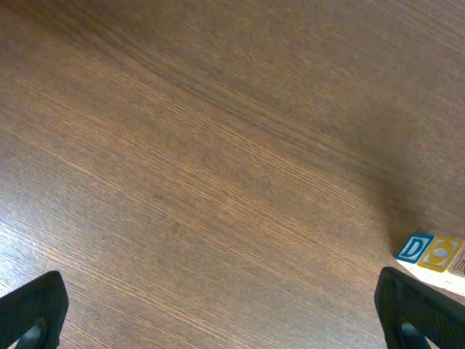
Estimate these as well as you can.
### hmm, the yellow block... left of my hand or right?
right

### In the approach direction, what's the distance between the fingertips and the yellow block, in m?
0.119

